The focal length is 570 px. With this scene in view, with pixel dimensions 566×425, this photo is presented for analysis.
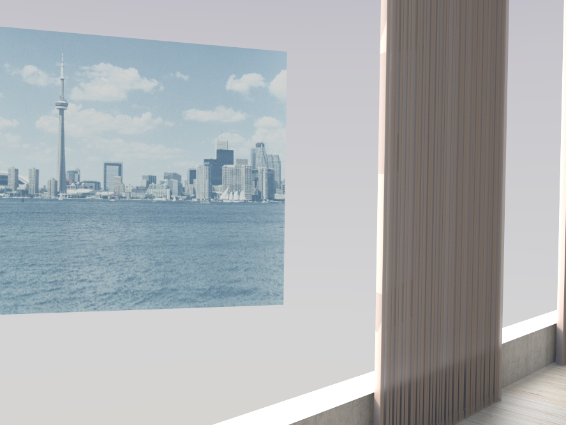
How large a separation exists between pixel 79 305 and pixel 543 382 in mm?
29886

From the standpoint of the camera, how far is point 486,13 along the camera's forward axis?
284 cm

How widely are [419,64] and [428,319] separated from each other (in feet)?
3.69

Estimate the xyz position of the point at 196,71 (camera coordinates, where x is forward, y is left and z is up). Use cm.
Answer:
(3154, 478, 782)

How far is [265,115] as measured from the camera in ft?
107

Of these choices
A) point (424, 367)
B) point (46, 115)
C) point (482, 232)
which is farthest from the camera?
point (46, 115)

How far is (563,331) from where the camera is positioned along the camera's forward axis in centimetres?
370

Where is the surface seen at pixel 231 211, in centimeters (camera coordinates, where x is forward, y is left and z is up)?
(3218, 289, 6)

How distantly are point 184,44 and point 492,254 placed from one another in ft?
101

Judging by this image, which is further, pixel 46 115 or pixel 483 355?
pixel 46 115

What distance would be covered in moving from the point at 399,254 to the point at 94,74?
1209 inches

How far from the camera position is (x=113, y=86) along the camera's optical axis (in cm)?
3047

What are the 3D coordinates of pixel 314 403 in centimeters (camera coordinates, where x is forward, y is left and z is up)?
(224, -12, -76)

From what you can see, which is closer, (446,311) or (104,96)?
(446,311)

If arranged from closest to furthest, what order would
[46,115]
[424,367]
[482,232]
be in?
1. [424,367]
2. [482,232]
3. [46,115]

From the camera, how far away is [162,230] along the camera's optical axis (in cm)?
3124

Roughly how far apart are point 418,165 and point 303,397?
3.57 ft

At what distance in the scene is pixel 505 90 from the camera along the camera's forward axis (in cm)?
302

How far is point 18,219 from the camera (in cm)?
2947

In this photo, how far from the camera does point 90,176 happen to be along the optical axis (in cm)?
3027

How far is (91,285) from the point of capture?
3041 centimetres

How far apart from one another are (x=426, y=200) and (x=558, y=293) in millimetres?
1851

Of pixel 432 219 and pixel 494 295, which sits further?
pixel 494 295
